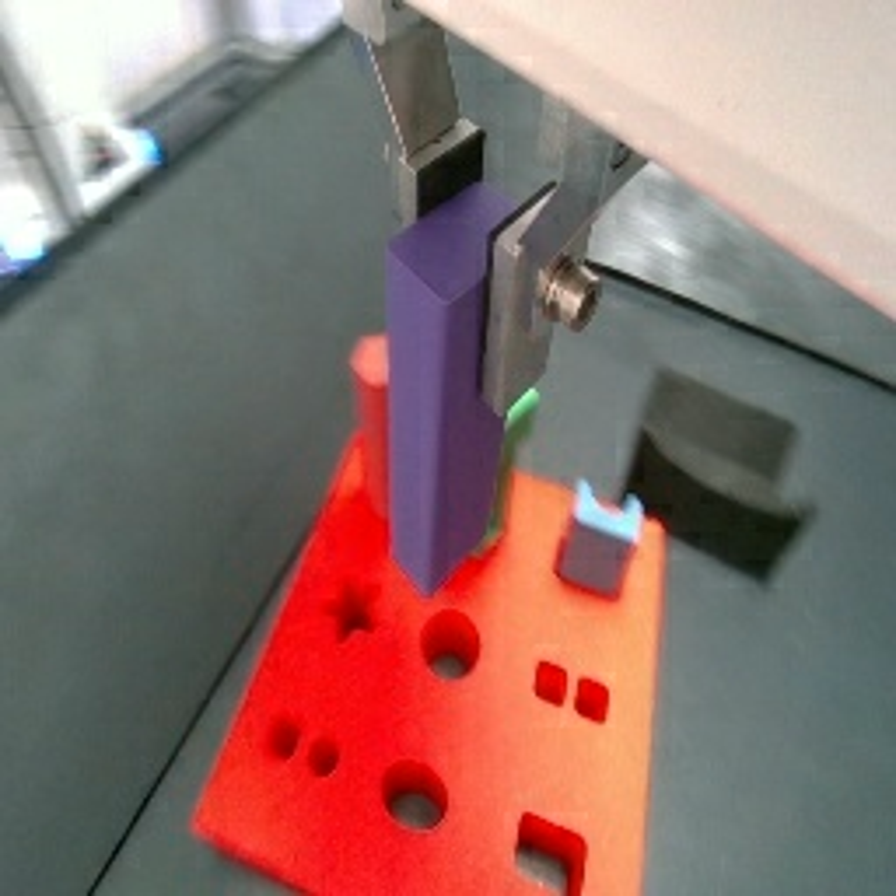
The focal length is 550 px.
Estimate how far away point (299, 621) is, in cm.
34.6
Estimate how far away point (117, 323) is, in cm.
35.2
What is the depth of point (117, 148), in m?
0.499
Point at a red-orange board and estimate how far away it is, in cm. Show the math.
Pixel: (544, 743)
Opposite edges: (265, 654), (650, 728)
Size in the image = √((650 − 265)² + (728 − 654)²) = 392 px
True size ≈ 23.1 cm
Depth = focal length × true size / size in the image = 550 × 23.1 / 392 = 32.4 cm
